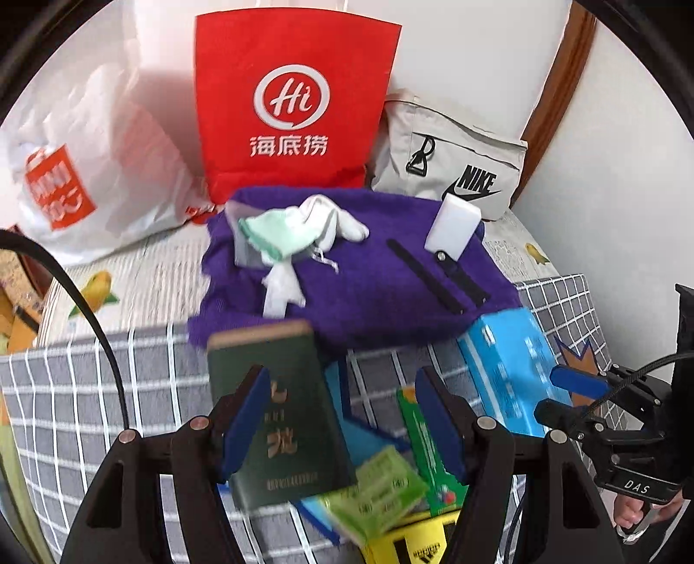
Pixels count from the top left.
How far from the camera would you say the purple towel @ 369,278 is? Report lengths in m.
0.297
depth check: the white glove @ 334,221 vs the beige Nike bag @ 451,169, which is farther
beige Nike bag
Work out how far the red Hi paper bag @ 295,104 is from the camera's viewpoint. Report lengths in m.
0.239
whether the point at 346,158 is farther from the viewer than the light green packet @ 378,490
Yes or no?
Yes
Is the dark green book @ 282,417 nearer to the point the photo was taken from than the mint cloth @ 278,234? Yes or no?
Yes
